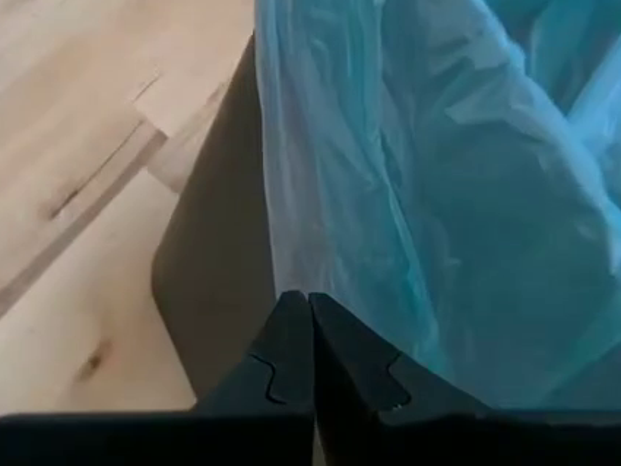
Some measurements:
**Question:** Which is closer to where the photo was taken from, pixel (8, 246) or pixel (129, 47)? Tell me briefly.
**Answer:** Pixel (8, 246) is closer.

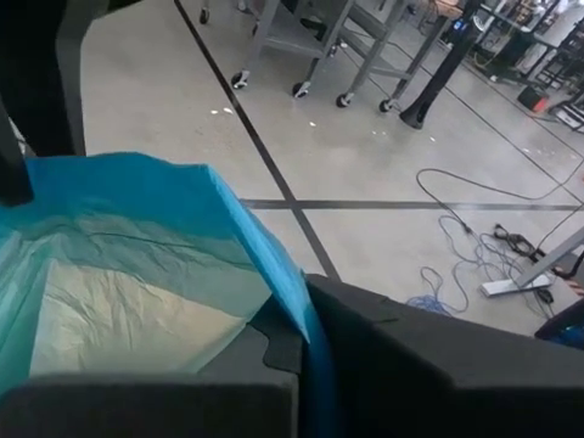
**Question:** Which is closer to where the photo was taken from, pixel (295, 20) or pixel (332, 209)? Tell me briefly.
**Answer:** Pixel (332, 209) is closer.

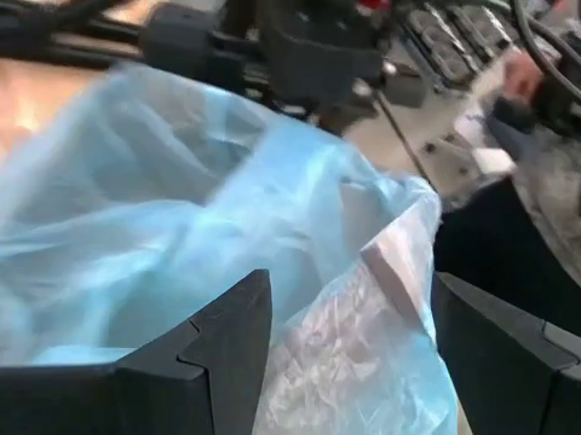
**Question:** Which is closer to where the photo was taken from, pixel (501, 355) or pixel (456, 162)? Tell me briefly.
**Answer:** Pixel (501, 355) is closer.

